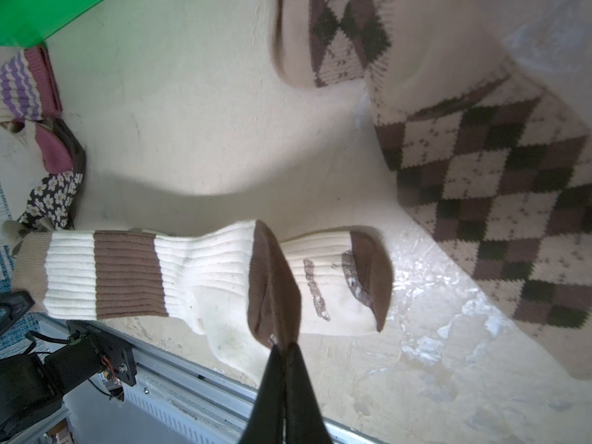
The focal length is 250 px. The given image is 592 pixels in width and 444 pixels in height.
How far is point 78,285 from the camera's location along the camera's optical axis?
0.225 metres

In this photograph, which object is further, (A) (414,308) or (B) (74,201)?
(B) (74,201)

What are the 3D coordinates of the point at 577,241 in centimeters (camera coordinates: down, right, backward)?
(0.9, 13.5, -12.6)

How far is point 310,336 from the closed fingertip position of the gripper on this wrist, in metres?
0.125

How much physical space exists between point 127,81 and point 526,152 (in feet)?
1.032

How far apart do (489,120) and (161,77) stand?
245 mm

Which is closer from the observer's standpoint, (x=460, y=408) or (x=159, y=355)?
(x=460, y=408)

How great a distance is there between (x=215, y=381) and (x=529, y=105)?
34.9 centimetres

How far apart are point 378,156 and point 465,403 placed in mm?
161

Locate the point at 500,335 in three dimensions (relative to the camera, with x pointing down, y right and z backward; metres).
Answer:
(0.062, 0.119, -0.152)

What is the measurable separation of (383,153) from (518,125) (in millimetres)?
57

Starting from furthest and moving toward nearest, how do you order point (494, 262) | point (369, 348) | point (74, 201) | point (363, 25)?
point (74, 201) > point (369, 348) > point (494, 262) > point (363, 25)

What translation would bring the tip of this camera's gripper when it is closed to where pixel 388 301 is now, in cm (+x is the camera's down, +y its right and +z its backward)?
(0.0, 6.6, -7.8)

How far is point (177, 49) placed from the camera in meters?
0.202

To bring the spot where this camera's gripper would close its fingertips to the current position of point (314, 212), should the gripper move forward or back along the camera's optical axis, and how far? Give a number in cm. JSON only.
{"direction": "forward", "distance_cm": 8.8}

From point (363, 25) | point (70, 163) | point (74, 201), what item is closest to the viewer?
point (363, 25)

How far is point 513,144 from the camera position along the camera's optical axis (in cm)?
12.0

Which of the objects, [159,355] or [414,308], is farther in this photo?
[159,355]

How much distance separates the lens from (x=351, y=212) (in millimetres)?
172

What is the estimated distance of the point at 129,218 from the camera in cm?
29.2

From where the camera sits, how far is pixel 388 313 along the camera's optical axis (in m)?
0.178

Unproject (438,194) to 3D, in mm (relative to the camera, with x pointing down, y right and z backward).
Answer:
(-14, 78, -142)

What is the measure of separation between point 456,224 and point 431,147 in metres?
0.044

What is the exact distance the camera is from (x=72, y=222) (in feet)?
1.192

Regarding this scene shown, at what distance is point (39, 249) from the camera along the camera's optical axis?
0.750ft

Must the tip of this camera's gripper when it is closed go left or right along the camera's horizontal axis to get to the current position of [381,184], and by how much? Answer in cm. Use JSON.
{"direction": "right", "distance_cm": 5.7}

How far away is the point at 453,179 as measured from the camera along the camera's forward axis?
13.6 cm
